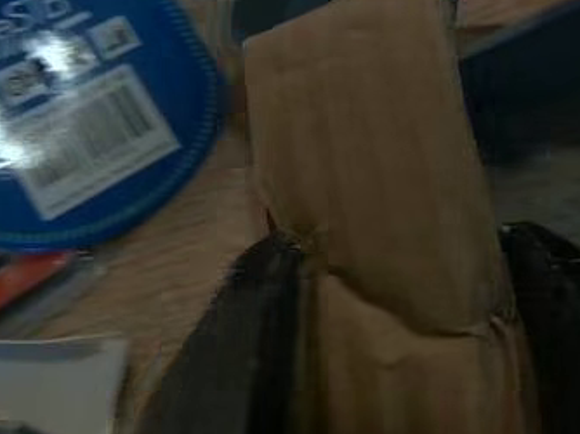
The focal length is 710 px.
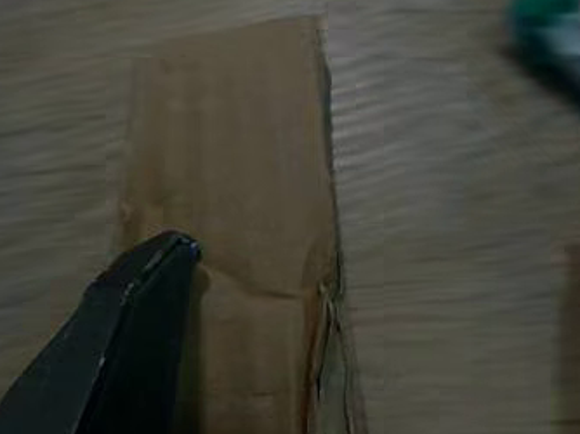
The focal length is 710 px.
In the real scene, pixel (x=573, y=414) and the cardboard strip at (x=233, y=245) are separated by 5.7 cm, point to point.
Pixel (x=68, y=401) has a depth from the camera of 7.3 cm.
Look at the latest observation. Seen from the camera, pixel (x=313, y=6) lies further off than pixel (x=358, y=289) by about 3.7 cm.
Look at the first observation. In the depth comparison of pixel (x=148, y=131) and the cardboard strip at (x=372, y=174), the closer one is the cardboard strip at (x=372, y=174).
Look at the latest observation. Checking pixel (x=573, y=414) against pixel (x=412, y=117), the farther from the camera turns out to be pixel (x=412, y=117).
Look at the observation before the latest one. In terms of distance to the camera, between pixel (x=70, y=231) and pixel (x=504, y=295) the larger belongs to pixel (x=70, y=231).
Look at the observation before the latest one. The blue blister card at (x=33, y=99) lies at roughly 17.8 cm from the camera.
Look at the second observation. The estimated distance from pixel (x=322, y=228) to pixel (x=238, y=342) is 2.3 cm.
